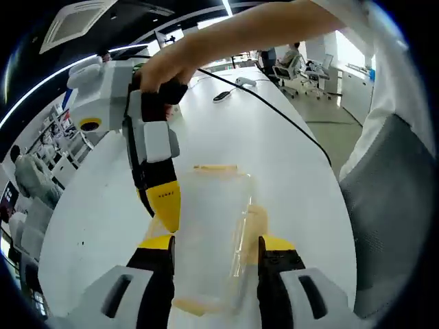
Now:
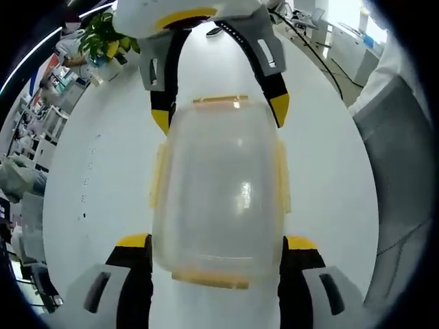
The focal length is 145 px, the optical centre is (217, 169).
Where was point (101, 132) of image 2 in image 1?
[110, 181]
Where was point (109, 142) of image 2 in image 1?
[114, 193]
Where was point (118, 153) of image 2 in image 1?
[118, 205]
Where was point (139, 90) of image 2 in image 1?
hidden
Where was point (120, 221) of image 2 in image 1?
[110, 256]
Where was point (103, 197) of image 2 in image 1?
[102, 235]
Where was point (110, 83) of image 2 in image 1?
hidden
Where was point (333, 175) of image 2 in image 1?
hidden
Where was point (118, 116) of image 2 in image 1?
[124, 172]
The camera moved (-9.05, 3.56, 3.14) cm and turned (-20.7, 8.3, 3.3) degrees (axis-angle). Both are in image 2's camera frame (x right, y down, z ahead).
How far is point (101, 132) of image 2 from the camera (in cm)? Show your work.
Match in image 1: (110, 181)
Lens distortion: too large to triangulate
Estimated depth ≈ 29.9 cm
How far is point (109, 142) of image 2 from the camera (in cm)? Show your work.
Match in image 1: (114, 193)
Lens distortion: too large to triangulate
Estimated depth ≈ 27.1 cm
